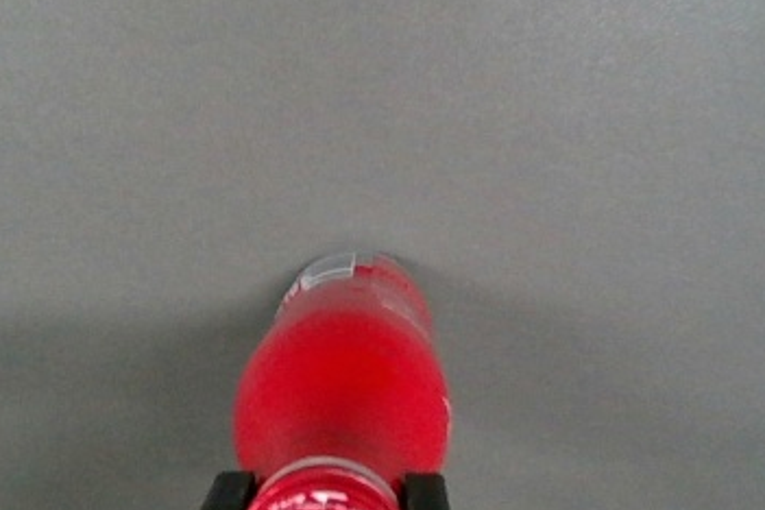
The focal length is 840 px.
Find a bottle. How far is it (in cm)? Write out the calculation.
Pixel: (341, 399)
Opposite edges: (240, 465), (439, 465)
Span in the image = 439 - 240 = 199 px
Real span ≈ 4.0 cm
Distance from the camera = focal length * real span / span in the image = 840 * 4.0 / 199 = 16.9 cm
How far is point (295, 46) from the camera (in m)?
0.30
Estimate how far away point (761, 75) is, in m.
0.31
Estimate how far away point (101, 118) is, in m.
0.30
